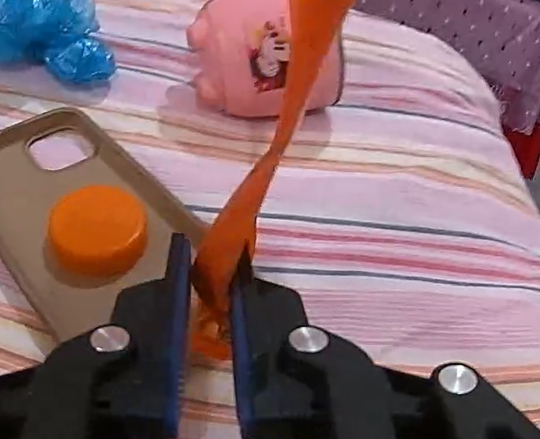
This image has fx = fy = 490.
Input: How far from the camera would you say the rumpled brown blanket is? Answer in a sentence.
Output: I can't tell, because I don't see any rumpled brown blanket.
Input: i need the depth for the spot at (x=142, y=200)
Tell me briefly.
Output: Looks like 0.210 meters.
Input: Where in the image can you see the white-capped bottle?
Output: I'd need a view that shows the white-capped bottle, and this one doesn't.
